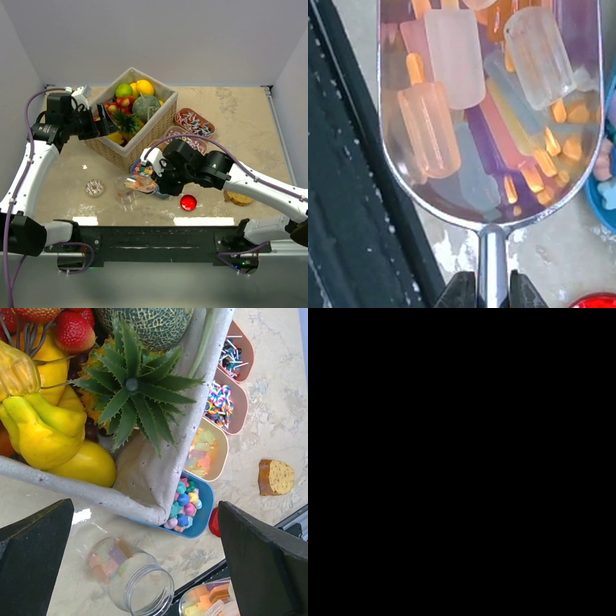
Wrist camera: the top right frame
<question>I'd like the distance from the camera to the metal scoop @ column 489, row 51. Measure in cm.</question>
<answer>13.4</answer>
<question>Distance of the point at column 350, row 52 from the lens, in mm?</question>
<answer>339</answer>
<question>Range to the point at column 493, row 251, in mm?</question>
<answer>126</answer>
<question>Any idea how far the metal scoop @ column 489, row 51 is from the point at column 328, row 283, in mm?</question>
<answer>260</answer>
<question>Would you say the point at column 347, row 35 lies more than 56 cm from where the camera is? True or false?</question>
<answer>False.</answer>
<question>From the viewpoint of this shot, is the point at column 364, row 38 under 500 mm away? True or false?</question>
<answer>True.</answer>
